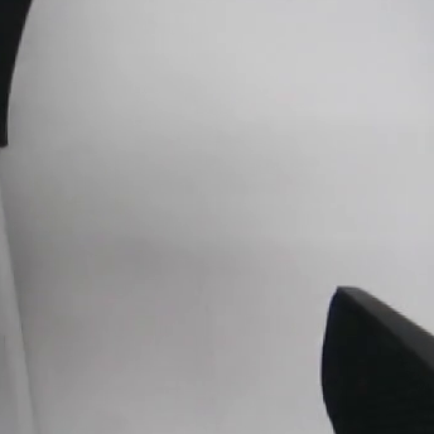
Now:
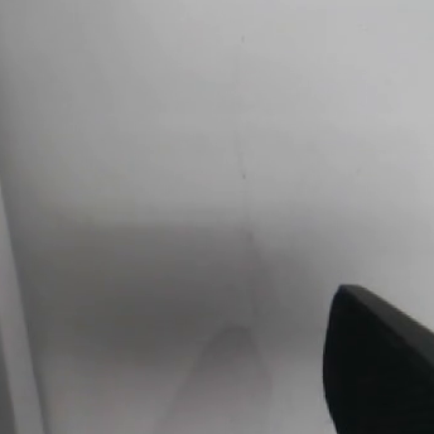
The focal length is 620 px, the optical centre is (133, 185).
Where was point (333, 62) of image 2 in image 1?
[280, 254]
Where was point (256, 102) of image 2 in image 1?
[224, 282]
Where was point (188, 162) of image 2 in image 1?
[174, 326]
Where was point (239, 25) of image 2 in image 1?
[211, 224]
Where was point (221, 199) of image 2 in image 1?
[198, 356]
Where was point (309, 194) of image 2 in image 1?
[263, 354]
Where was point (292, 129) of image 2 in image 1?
[250, 303]
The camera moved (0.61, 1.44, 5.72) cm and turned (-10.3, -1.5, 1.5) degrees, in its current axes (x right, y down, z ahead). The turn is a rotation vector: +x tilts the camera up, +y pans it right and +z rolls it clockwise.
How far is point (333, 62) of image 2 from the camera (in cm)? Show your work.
Same point in image 1: (280, 254)
Lens distortion: small
Corrected for the turn = (280, 254) rotated by (10.3, 1.5, -1.5) degrees = (297, 138)
Parallax in y = 138 - 62 = 76 px
Pixels from centre = 138 - 185 = -47 px
Depth = (focal length * move down - pixels from centre * move ahead) / parallax = (620 * 1.44 - (-47) * 5.72) / 76 = (892.8 - (-268.84)) / 76 = 1161.64 / 76 = 15.3 cm
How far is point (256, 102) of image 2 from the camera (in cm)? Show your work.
Same point in image 1: (224, 282)
Lens distortion: small
Corrected for the turn = (224, 282) rotated by (10.3, 1.5, -1.5) degrees = (241, 167)
Parallax in y = 167 - 102 = 65 px
Pixels from centre = 167 - 185 = -18 px
Depth = (focal length * move down - pixels from centre * move ahead) / parallax = (620 * 1.44 - (-18) * 5.72) / 65 = (892.8 - (-102.96)) / 65 = 995.76 / 65 = 15.3 cm
